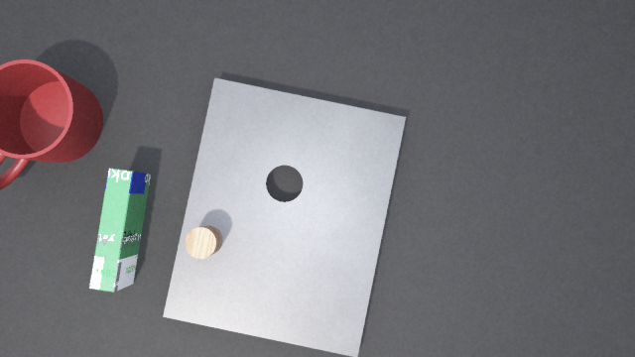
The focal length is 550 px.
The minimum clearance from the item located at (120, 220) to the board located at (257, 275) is 1.4 inches.
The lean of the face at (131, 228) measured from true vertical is 0 degrees.
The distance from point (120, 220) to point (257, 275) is 4.7 inches.
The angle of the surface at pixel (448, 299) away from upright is 90 degrees.
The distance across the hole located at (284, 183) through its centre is 1.3 inches.
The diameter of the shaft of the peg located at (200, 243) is 1.0 inches.
